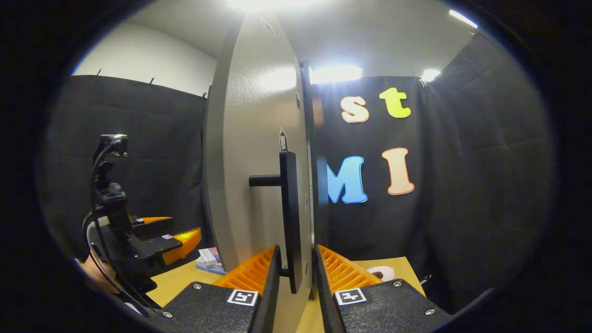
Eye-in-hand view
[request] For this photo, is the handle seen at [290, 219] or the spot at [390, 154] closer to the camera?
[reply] I'd say the handle seen at [290, 219].
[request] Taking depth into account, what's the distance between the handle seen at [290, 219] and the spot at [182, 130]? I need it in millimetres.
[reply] Roughly 1316 millimetres in a straight line.
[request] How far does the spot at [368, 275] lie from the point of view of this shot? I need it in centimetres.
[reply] Roughly 7.3 centimetres from the viewpoint.
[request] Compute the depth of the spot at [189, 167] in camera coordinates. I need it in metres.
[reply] Looks like 1.037 metres.
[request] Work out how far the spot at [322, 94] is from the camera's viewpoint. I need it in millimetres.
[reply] 1080 millimetres.
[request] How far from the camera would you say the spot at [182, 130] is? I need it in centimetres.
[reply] 105.0 centimetres, roughly.
